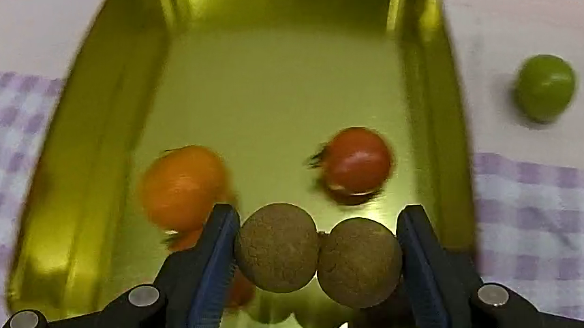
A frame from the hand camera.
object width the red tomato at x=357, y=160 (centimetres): 3
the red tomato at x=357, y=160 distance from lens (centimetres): 18
